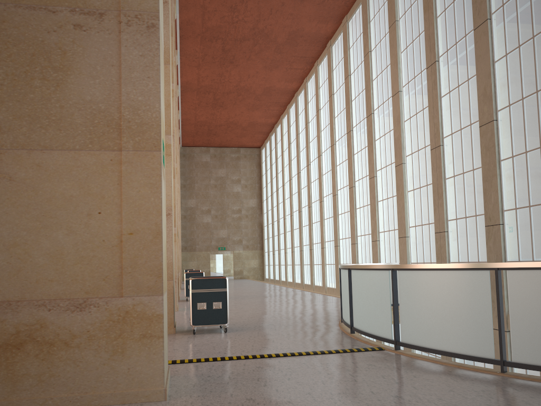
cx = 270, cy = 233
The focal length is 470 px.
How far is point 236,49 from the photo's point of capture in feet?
111

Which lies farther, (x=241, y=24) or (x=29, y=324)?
(x=241, y=24)

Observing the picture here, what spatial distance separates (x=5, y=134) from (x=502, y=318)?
311 inches

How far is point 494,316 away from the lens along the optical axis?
51.9ft

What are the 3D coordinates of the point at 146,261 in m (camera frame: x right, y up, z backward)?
(-1.76, -0.39, -6.60)

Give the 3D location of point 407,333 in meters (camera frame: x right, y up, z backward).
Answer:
(2.71, -1.98, -9.23)

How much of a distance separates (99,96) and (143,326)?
333cm

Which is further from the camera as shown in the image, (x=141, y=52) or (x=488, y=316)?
(x=488, y=316)

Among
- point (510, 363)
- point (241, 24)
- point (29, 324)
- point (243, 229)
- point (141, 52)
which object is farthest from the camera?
point (243, 229)

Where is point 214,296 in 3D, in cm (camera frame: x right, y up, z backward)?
(-153, -172, -1283)

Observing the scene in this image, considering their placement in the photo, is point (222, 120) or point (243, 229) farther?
point (243, 229)

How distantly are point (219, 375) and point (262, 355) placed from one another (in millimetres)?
1610

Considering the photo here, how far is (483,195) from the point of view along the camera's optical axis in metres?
16.5

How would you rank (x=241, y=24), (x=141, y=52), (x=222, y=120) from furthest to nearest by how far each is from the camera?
(x=222, y=120) > (x=241, y=24) > (x=141, y=52)

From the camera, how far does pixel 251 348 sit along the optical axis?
10340 millimetres

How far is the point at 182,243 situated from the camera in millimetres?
59782

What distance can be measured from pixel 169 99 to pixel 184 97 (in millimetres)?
31197

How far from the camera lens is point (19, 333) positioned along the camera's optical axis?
624cm

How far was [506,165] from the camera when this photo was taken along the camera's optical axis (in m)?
15.3

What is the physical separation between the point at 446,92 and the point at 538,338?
14029mm

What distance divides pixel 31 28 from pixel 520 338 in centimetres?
855

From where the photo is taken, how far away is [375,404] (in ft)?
19.8

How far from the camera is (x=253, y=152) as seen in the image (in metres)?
62.1
